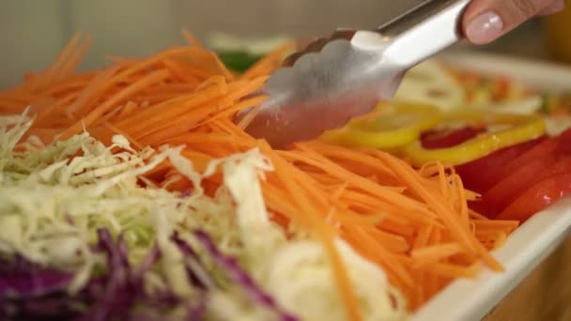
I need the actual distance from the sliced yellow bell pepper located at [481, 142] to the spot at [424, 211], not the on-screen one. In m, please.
Looks like 0.078 meters.
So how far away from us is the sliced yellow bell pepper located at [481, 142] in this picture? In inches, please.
Looks like 15.3 inches.
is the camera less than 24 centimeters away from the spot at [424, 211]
no
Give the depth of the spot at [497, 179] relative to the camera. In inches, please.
Somewhere near 14.6 inches.
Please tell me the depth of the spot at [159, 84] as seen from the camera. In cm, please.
It's 37.3 centimeters away.
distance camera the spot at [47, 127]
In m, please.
That's 0.366 meters.
